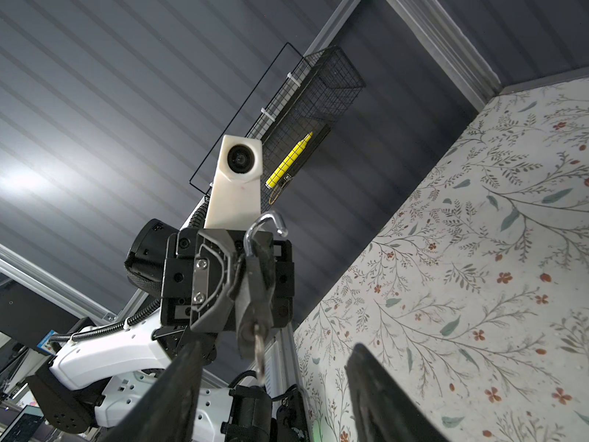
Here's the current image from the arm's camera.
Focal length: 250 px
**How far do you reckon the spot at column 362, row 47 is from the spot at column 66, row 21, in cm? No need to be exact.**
63

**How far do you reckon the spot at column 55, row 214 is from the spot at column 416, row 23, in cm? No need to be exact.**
94

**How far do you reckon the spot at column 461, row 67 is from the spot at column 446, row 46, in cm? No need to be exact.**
6

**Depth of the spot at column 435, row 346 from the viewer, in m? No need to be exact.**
0.37

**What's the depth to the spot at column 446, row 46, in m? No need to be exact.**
0.59

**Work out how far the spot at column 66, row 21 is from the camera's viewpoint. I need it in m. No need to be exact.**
0.46

